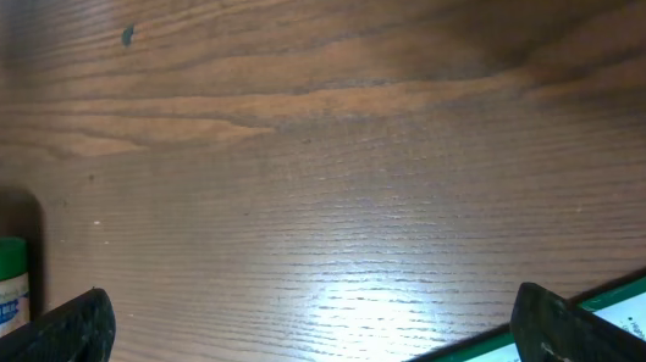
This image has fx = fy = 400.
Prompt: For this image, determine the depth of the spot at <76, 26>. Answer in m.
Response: 0.296 m

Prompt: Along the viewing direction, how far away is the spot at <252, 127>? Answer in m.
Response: 0.249 m

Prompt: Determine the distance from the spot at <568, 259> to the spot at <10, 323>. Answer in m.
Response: 0.385 m

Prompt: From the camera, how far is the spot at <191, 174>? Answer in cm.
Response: 26.7 cm

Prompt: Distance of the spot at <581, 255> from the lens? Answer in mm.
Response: 193 mm

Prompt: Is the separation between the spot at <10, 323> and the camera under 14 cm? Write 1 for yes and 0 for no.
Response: 0

